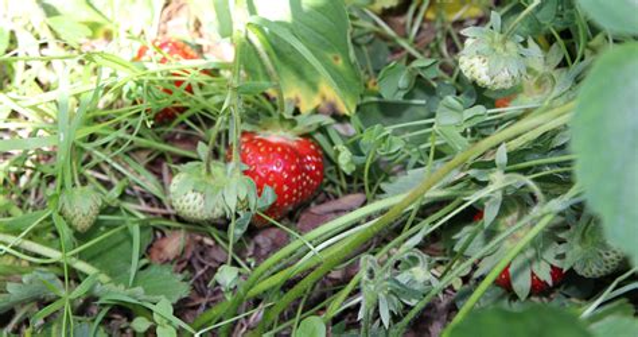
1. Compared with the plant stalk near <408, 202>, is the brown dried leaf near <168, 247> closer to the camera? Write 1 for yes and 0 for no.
0
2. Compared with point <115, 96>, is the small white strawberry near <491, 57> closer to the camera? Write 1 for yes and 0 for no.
1
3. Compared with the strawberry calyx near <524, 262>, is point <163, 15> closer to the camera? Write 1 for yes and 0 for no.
0
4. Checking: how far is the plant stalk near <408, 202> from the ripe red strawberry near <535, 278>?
75 mm
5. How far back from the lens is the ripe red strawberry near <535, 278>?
485 mm
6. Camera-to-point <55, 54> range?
536 mm
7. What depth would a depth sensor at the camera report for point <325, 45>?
521 mm
